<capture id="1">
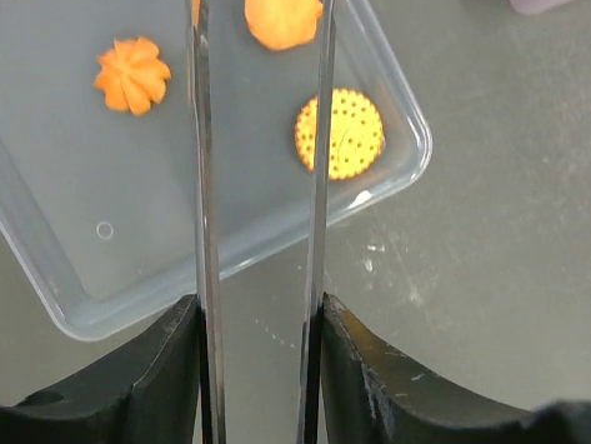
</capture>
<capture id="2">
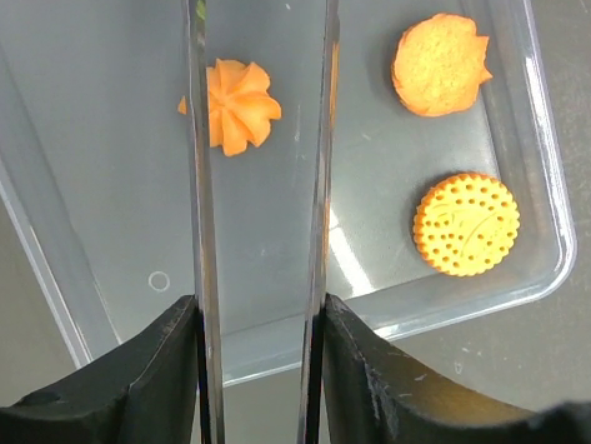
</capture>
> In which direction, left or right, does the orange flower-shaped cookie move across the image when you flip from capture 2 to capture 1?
left
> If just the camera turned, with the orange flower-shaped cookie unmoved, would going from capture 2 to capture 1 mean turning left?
no
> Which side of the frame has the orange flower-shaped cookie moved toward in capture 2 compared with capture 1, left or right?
right
